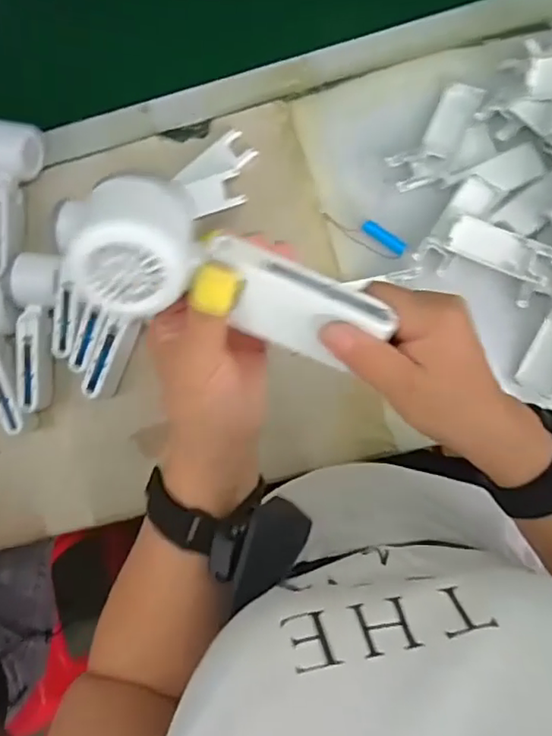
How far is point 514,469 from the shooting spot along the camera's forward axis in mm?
329

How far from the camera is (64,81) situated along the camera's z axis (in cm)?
141.3

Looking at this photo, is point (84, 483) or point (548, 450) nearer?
point (548, 450)

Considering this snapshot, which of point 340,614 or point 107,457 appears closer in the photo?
point 340,614

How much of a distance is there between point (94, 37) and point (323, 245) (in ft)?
3.813

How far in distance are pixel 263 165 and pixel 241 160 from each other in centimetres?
2.5

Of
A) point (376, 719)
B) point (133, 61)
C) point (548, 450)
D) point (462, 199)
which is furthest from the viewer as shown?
point (133, 61)

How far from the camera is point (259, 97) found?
615 millimetres

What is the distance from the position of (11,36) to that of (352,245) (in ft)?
3.897

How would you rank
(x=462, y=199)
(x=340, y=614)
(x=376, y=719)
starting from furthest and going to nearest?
(x=462, y=199), (x=340, y=614), (x=376, y=719)

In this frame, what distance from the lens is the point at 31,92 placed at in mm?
1378

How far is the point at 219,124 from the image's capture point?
621 millimetres

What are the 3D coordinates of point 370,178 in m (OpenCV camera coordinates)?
(0.100, -0.203, 0.612)

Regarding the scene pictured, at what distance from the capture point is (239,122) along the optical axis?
2.035 feet

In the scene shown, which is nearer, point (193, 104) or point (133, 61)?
point (193, 104)

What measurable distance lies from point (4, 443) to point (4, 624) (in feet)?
0.978

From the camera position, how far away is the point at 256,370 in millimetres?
343

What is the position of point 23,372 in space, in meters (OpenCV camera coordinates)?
(-0.266, 0.004, 0.596)

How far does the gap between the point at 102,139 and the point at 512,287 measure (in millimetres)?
468

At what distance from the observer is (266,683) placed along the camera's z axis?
0.815 ft

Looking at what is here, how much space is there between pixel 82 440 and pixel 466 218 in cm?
47.1

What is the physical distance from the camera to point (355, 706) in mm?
235

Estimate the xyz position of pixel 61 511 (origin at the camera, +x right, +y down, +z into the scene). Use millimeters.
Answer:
(-238, 158, 642)
